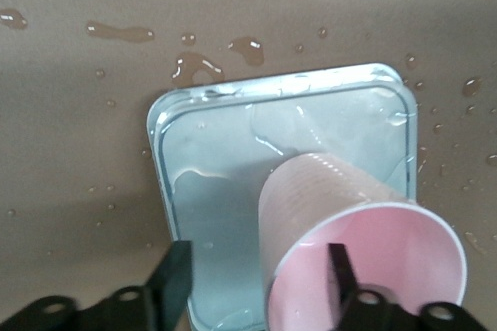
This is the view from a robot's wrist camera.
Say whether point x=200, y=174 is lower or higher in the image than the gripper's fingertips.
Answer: Higher
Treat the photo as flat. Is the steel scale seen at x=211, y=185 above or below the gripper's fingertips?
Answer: Above
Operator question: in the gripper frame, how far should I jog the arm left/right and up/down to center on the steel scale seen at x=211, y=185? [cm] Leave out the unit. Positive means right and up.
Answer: -3, 3
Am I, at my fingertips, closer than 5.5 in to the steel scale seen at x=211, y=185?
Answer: Yep
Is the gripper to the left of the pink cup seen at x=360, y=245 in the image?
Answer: Yep
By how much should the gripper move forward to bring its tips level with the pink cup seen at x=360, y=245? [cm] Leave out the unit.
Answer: 4
